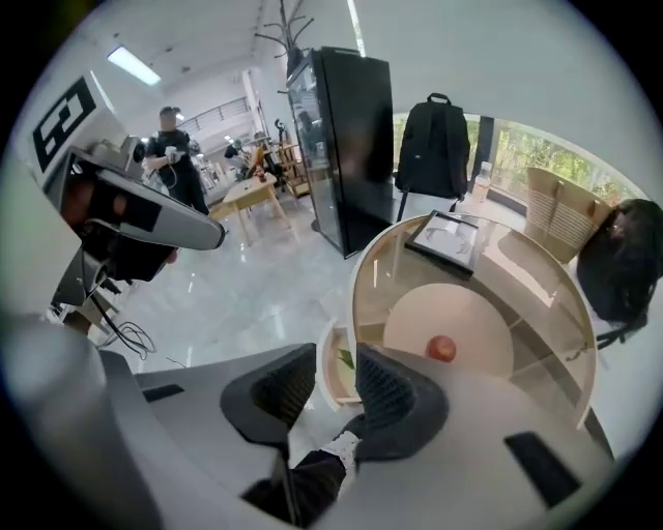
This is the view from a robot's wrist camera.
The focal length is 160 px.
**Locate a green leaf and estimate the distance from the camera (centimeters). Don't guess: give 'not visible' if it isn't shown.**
x=346, y=358, 52.6 cm

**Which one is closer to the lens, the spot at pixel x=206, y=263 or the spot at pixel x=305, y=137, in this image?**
The spot at pixel x=305, y=137

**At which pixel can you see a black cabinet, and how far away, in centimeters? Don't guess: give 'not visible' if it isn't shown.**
x=348, y=135, 58.4 cm

